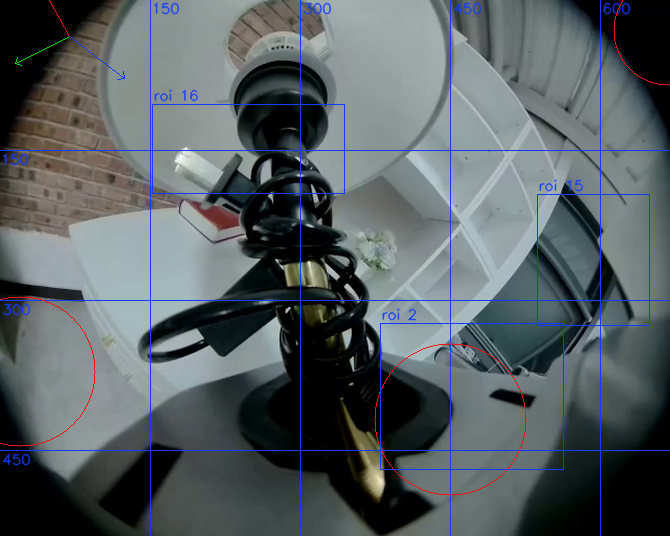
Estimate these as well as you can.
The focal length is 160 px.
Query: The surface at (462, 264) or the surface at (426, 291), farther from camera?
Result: surface at (426, 291)
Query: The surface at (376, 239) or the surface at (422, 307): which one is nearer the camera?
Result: surface at (376, 239)
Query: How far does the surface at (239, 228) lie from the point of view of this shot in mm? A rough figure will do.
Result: 463
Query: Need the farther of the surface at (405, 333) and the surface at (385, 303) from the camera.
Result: surface at (405, 333)
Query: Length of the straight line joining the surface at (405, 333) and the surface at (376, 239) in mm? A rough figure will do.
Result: 435
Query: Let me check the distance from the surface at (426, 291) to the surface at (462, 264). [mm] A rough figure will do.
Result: 206
